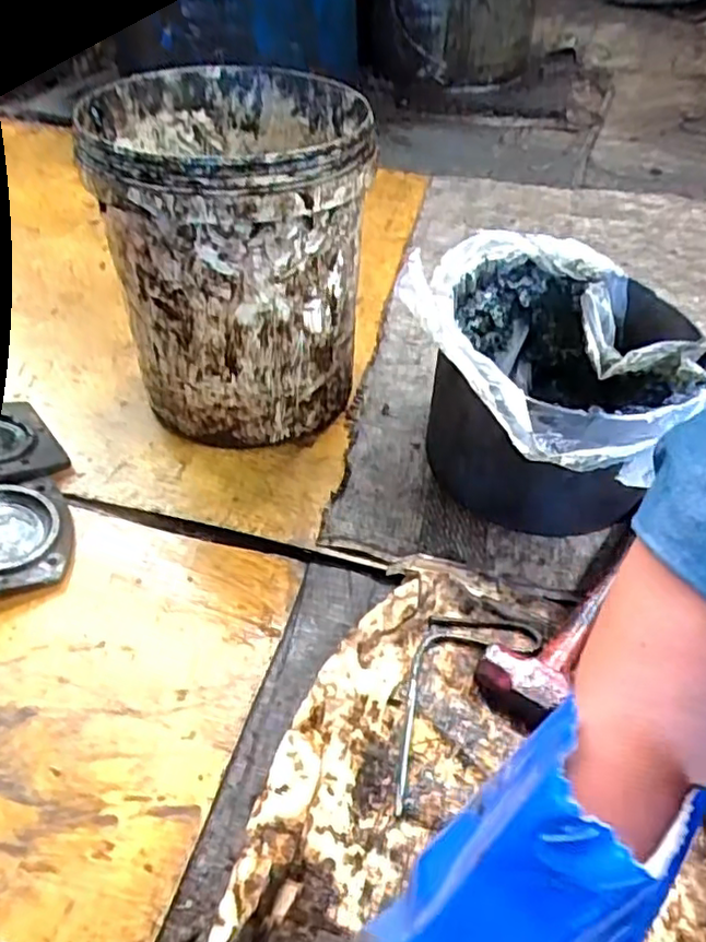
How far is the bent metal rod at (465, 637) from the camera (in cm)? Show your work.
Opposite edges: (536, 634), (394, 814)
Actual size: about 20.1 cm
Size in the image = sqrt((536 - 394)^2 + (814 - 634)^2) = 229 px
Focal length: about 700 px
Depth = focal length * actual size / size in the image = 700 * 20.1 / 229 = 61.4 cm
